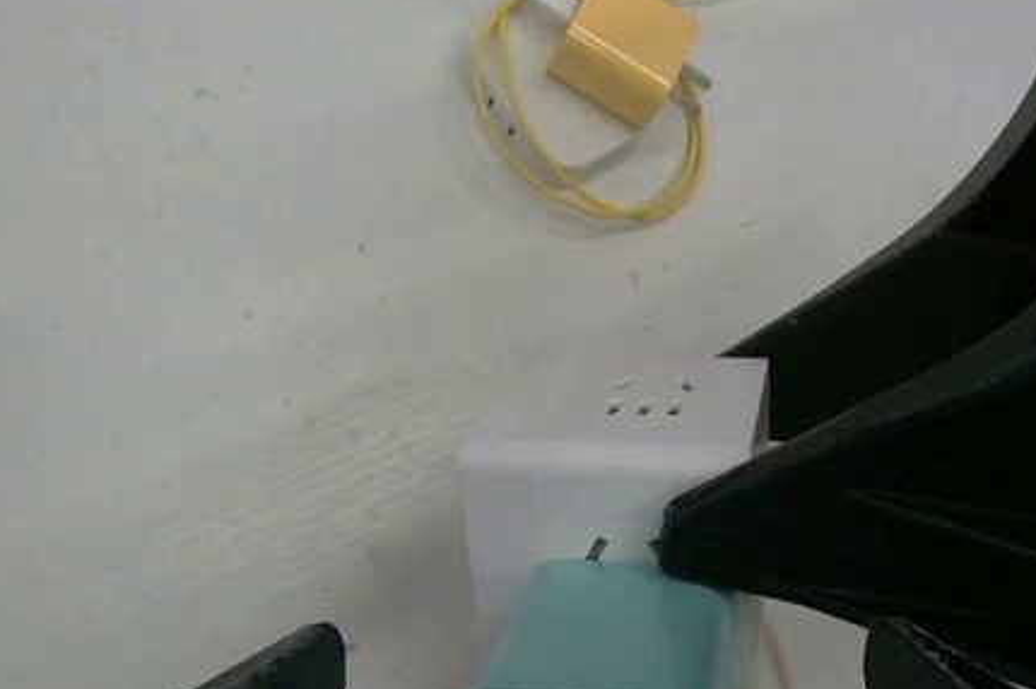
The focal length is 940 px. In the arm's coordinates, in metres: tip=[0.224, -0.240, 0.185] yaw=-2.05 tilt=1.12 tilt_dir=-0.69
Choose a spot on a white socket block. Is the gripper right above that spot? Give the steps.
White socket block: pixel (581, 458)
Where the gripper would land: (581, 637)
Gap right in the picture ≈ 0.003 m
Gap up in the picture ≈ 0.034 m
Picture right, in the arm's axes = (cos(yaw), sin(yaw)) = (cos(-2.05), sin(-2.05)) = (-0.461, -0.887)
Picture up, in the arm's axes = (-sin(yaw), cos(yaw)) = (0.887, -0.461)
Move = gap right × picture right + gap up × picture up = 0.003 × (-0.461, -0.887) + 0.034 × (0.887, -0.461) = (0.029, -0.018) m
New position = tip + move = (0.224, -0.240) + (0.029, -0.018) = (0.253, -0.258) m
Length of the move = √(0.029² + (-0.018)²) = 0.034 m
Lined up (within 0.02 m)? 0.034 ≥ 0.02, so no
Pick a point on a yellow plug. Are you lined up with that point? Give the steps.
Yellow plug: pixel (625, 49)
Where the gripper would land: (581, 637)
Gap right in the picture ≈ 0.050 m
Gap up in the picture ≈ 0.211 m
Picture right, in the arm's axes = (cos(yaw), sin(yaw)) = (cos(-2.05), sin(-2.05)) = (-0.461, -0.887)
Picture up, in the arm's axes = (-sin(yaw), cos(yaw)) = (0.887, -0.461)
Move = gap right × picture right + gap up × picture up = 0.050 × (-0.461, -0.887) + 0.211 × (0.887, -0.461) = (0.164, -0.142) m
New position = tip + move = (0.224, -0.240) + (0.164, -0.142) = (0.388, -0.382) m
Length of the move = √(0.164² + (-0.142)²) = 0.217 m
Lined up (within 0.02 m)? 0.217 ≥ 0.02, so no
